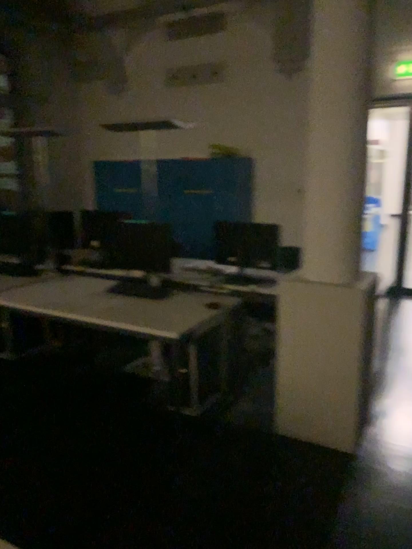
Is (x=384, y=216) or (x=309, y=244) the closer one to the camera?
(x=384, y=216)

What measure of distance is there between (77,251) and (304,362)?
104 inches

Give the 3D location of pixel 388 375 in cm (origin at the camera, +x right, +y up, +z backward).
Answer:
(97, -56, -243)

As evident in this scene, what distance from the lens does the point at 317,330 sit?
2570mm

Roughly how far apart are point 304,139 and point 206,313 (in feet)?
3.80

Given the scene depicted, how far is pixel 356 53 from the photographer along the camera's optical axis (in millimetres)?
2350

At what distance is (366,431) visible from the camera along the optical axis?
2715 millimetres

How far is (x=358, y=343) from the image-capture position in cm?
250

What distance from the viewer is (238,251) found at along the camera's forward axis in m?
3.53

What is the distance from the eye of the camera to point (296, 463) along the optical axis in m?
2.51

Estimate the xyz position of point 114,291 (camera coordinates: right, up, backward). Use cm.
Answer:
(-65, -16, -326)

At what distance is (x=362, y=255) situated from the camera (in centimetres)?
255

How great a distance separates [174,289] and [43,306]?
35.9 inches

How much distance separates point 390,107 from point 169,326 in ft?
5.32

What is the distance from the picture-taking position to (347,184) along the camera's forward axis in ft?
8.13

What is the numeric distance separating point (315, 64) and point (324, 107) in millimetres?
218

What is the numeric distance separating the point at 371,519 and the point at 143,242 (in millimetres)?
2105

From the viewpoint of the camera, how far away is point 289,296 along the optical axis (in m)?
2.58

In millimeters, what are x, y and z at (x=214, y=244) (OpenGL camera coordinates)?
(74, 188, -3621)
